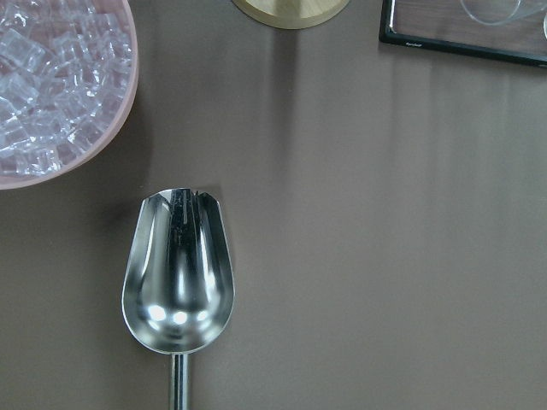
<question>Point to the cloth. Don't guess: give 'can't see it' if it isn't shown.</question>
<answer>can't see it</answer>
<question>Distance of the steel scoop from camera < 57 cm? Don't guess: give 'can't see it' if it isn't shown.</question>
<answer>yes</answer>
